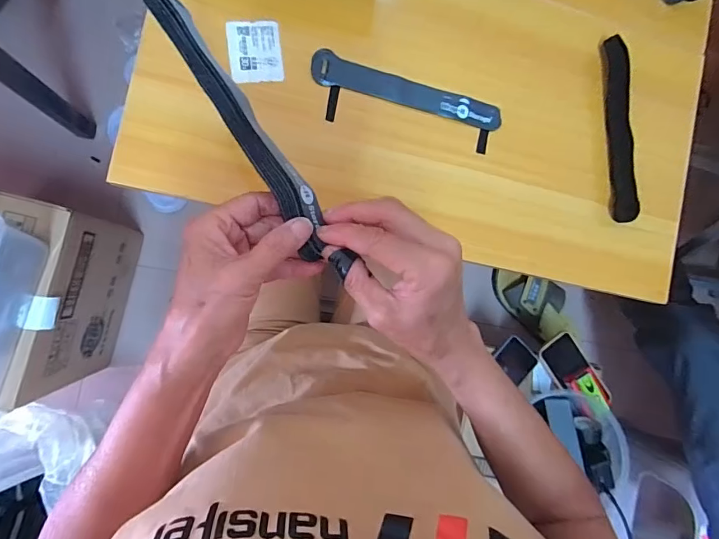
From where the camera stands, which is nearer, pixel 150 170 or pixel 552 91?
pixel 150 170

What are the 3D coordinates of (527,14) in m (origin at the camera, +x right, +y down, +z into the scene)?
(0.177, -0.269, 0.436)

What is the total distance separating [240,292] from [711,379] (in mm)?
831

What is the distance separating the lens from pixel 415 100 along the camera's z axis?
0.420 metres

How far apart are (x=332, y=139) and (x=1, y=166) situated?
97.5cm

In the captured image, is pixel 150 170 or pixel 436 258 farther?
pixel 150 170

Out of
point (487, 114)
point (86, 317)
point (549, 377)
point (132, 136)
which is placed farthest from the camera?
point (549, 377)

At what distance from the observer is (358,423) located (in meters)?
0.284

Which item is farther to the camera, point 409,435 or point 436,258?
point 409,435

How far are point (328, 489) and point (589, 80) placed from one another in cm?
48.3

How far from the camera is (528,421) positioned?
316mm

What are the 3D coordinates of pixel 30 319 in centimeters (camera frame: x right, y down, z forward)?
(-44.4, 6.8, 55.5)

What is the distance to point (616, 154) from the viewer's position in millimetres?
457

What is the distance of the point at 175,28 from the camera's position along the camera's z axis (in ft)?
0.831

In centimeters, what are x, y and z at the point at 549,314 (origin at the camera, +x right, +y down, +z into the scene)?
(44.4, 10.5, 96.2)

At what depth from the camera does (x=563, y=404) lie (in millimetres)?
740

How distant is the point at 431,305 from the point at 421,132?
24.4 cm

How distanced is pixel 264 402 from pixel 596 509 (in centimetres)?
27.8

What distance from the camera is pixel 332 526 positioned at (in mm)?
203

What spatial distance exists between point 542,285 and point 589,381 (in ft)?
0.748

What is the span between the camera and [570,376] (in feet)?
2.560

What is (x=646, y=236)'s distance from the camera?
18.17 inches

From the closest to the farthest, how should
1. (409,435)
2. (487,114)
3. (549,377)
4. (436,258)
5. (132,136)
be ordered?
(436,258)
(409,435)
(132,136)
(487,114)
(549,377)
